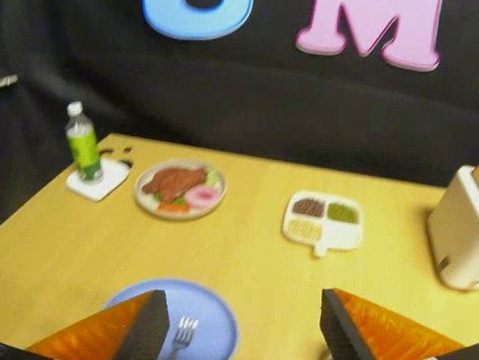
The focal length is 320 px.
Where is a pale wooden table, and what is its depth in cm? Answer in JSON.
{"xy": [255, 272], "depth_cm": 52.3}
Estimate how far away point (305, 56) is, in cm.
72.3
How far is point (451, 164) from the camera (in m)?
0.802
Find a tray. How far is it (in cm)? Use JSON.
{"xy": [323, 221], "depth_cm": 63.2}
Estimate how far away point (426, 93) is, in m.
0.708
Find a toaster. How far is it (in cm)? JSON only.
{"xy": [477, 229], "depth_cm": 42.3}
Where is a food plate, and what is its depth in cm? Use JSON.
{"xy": [181, 188], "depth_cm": 69.8}
